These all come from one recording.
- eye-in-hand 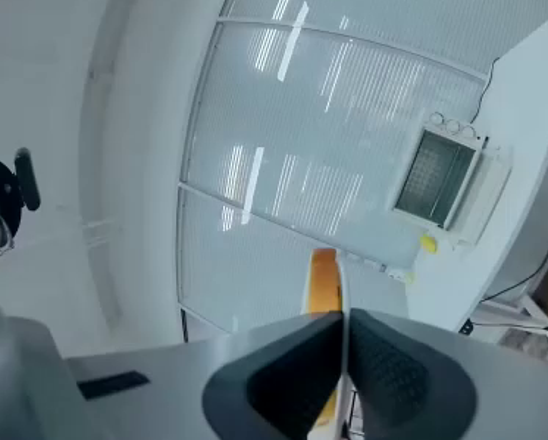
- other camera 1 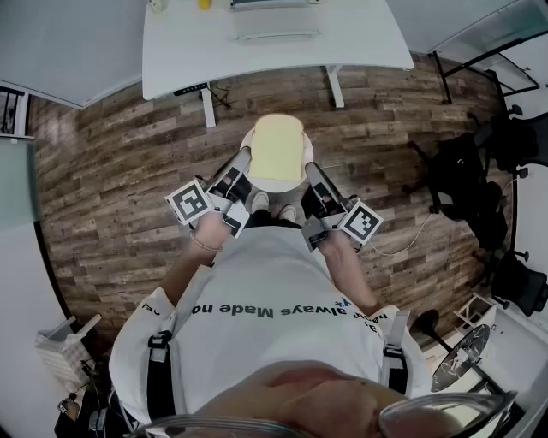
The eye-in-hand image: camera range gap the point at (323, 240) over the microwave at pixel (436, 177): 40.9 cm
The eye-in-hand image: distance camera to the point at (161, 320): 231.3 cm
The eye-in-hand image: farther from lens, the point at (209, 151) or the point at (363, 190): the point at (209, 151)
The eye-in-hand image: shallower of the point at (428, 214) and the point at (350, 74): the point at (428, 214)
